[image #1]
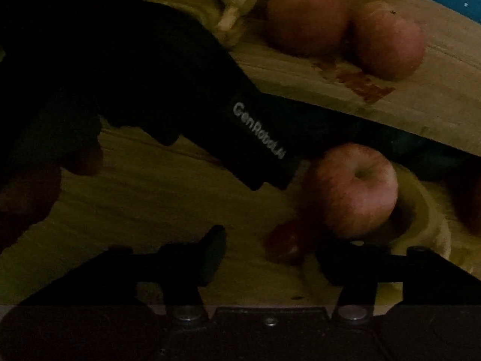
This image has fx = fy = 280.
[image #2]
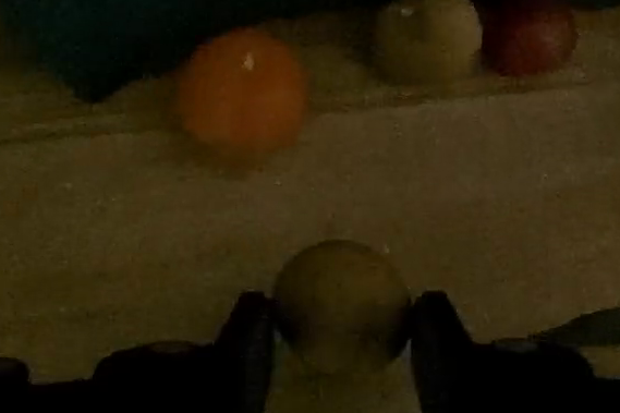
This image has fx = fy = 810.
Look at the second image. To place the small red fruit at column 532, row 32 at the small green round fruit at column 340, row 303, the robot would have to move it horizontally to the left in the image.
